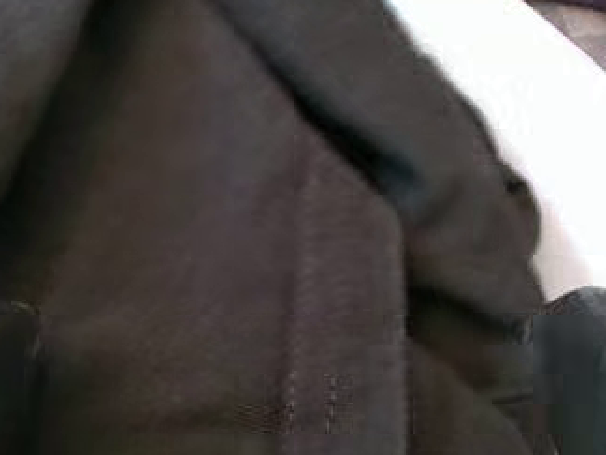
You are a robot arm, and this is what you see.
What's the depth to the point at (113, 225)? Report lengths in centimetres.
12.1 centimeters or so.
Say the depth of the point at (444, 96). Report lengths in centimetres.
Its depth is about 16.0 centimeters.
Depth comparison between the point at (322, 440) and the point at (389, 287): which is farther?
The point at (389, 287) is more distant.
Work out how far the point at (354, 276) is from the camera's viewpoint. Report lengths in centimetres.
That's 12.3 centimeters.
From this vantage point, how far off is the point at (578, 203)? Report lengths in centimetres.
Approximately 17.5 centimeters.
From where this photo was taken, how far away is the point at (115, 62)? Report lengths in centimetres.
14.0 centimeters, roughly.
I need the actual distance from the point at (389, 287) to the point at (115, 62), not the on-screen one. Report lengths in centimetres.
The distance is about 6.5 centimeters.
